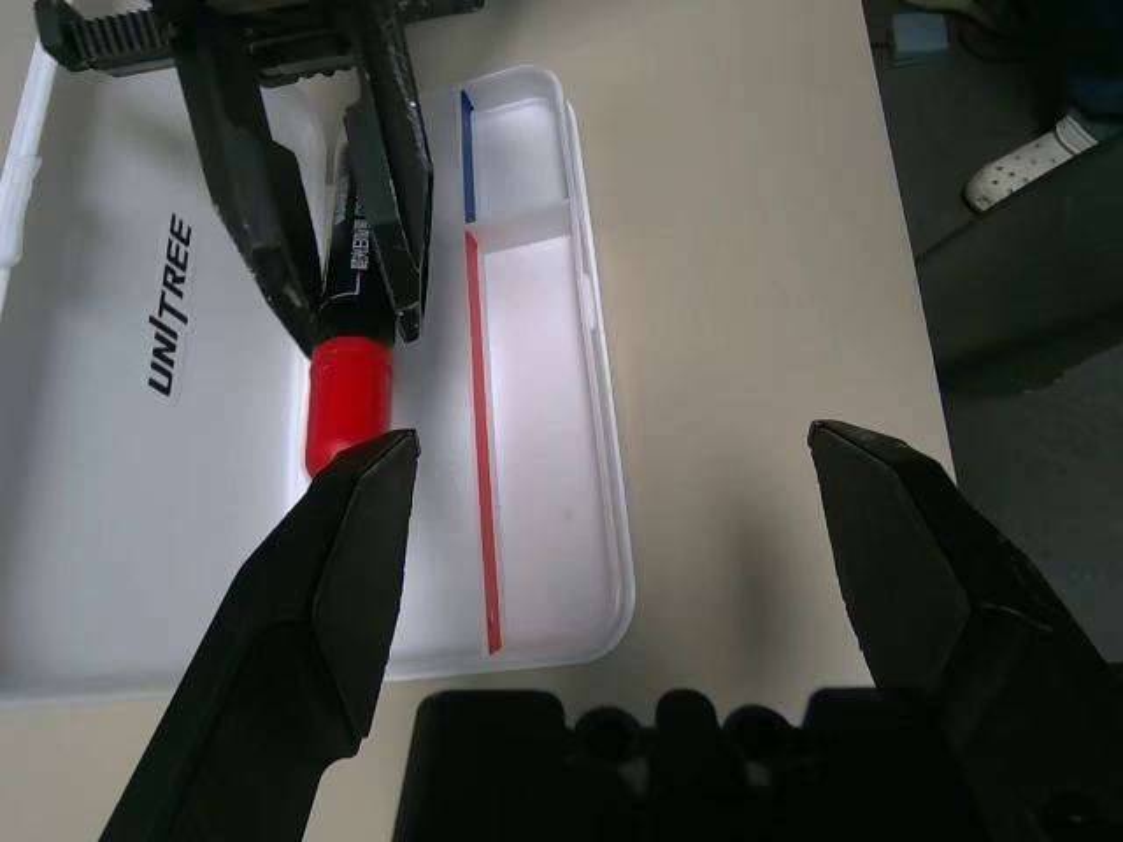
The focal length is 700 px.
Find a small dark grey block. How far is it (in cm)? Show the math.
Position in the image: (922, 27)
Endpoints: (892, 36), (946, 36)
Size in the image = 946 − 892 = 54 px
True size ≈ 7.6 cm
Depth = focal length × true size / size in the image = 700 × 7.6 / 54 = 98.5 cm
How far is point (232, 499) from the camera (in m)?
0.18
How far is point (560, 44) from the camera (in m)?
0.26
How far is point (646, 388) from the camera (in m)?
0.21
